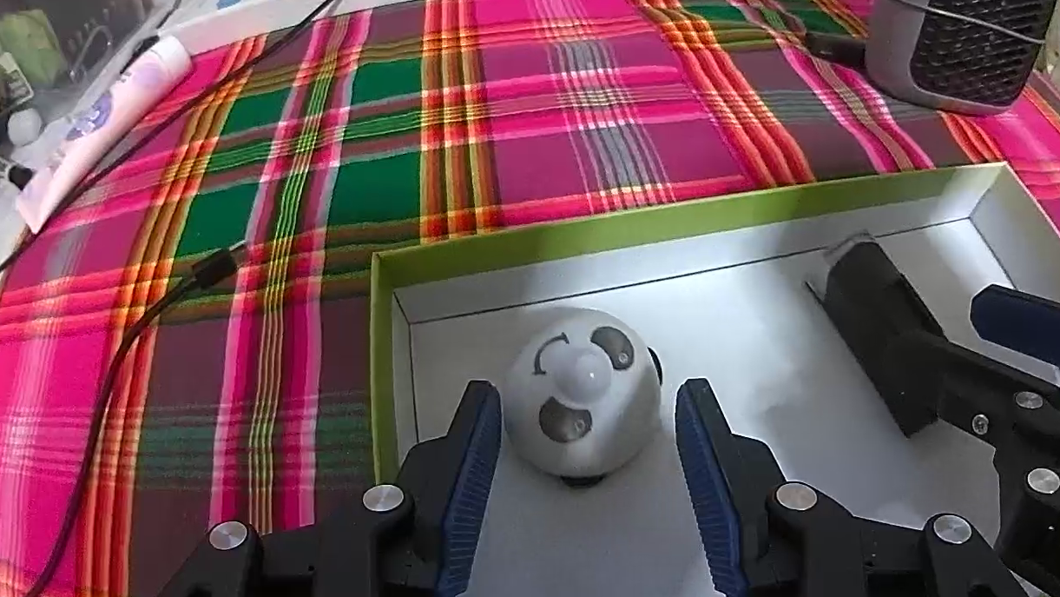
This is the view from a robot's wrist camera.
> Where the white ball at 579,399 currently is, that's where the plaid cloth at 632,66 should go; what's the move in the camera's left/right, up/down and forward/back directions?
2.4 centimeters to the left, 12.9 centimeters down, 12.6 centimeters back
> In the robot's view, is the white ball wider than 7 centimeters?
No
